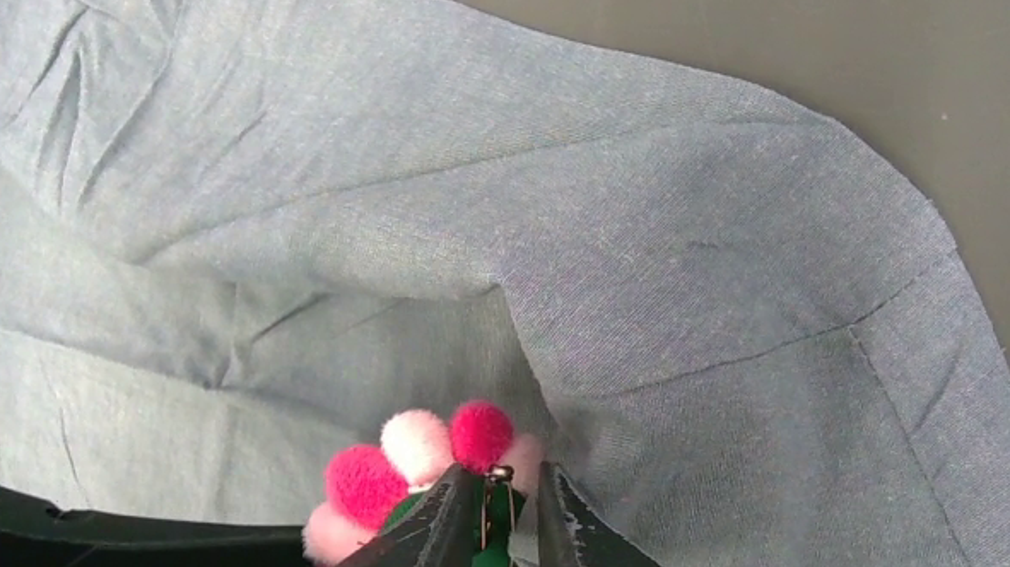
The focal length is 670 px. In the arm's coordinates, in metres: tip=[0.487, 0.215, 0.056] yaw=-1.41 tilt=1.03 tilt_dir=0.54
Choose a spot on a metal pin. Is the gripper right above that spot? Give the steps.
Metal pin: at (496, 502)
Where the gripper would land: (508, 475)
Offset right in the picture ≈ -0.003 m
Offset up in the picture ≈ -0.007 m
Picture right, in the arm's axes = (cos(yaw), sin(yaw)) = (cos(-1.41), sin(-1.41)) = (0.160, -0.987)
Picture up, in the arm's axes = (-sin(yaw), cos(yaw)) = (0.987, 0.160)
Move = offset right · picture right + offset up · picture up = -0.003 · (0.160, -0.987) + (-0.007) · (0.987, 0.160) = (-0.007, 0.002) m
Target = tip + move = (0.487, 0.215) + (-0.007, 0.002) = (0.480, 0.217) m
Distance to move = √((-0.007)² + 0.002²) = 0.007 m
Lined up (within 0.02 m)? 0.007 < 0.02, so yes
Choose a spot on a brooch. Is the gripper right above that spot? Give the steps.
Brooch: at (409, 456)
Where the gripper would land: (508, 475)
Offset right in the picture ≈ -0.019 m
Offset up in the picture ≈ 0.004 m
Picture right, in the arm's axes = (cos(yaw), sin(yaw)) = (cos(-1.41), sin(-1.41)) = (0.160, -0.987)
Picture up, in the arm's axes = (-sin(yaw), cos(yaw)) = (0.987, 0.160)
Move = offset right · picture right + offset up · picture up = -0.019 · (0.160, -0.987) + 0.004 · (0.987, 0.160) = (0.001, 0.019) m
Target = tip + move = (0.487, 0.215) + (0.001, 0.019) = (0.488, 0.234) m
Distance to move = √(0.001² + 0.019²) = 0.019 m
Lined up (within 0.02 m)? 0.019 < 0.02, so yes
